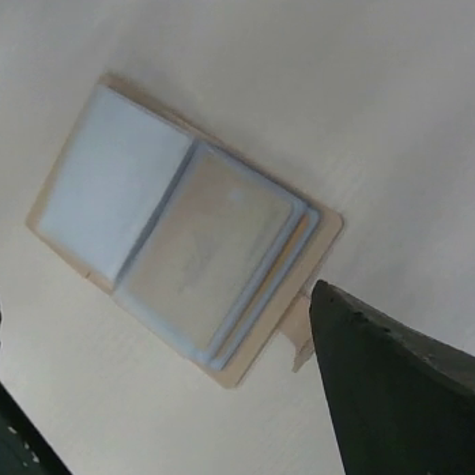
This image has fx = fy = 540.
1. quick one: does the tan-tinted card near (214, 232) have to move left or right to line up with the gripper?
left
2. The card holder near (184, 240) left of the jaws? (yes/no)
no
